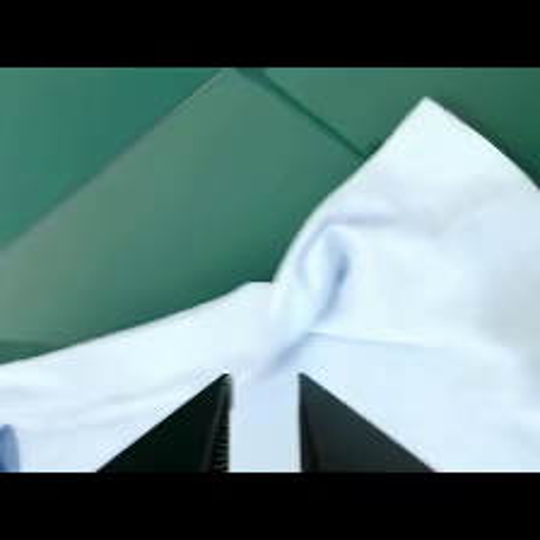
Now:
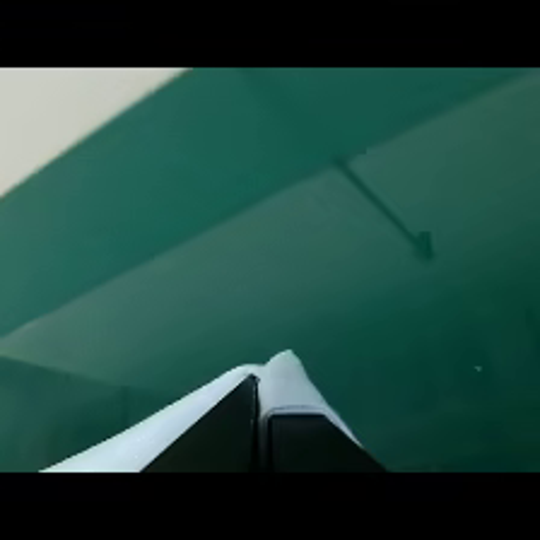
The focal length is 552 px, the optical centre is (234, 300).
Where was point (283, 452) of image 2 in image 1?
on the gripper
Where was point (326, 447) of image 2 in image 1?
on the gripper
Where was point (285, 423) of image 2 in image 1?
on the gripper
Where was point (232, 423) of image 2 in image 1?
on the gripper
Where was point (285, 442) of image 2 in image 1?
on the gripper
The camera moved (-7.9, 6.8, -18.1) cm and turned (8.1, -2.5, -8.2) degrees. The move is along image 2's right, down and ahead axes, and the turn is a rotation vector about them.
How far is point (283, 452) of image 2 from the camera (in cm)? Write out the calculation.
Match in image 1: it moves with the camera, so can't triangulate
Estimated depth: about 11.7 cm
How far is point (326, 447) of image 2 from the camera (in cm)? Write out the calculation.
Match in image 1: it moves with the camera, so can't triangulate
Estimated depth: about 11.6 cm
